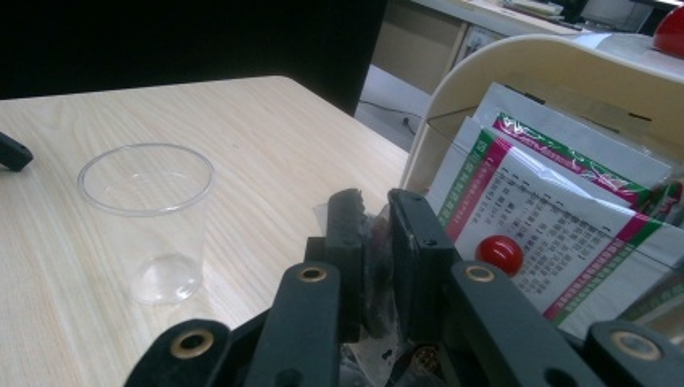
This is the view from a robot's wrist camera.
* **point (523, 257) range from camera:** 0.13 meters.
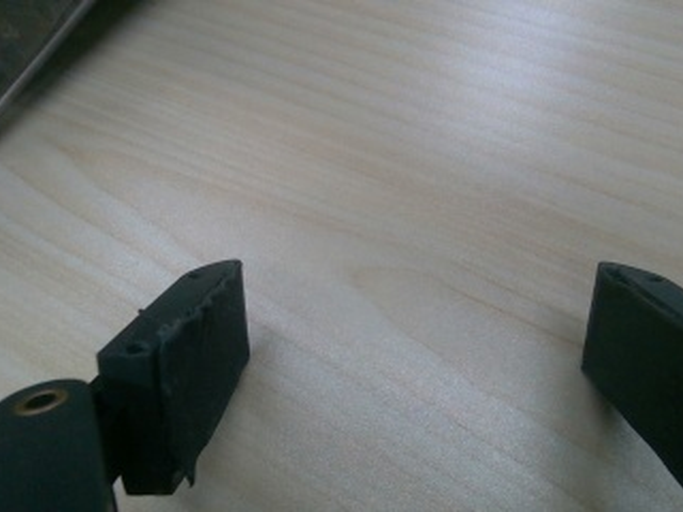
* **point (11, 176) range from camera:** 0.14 meters.
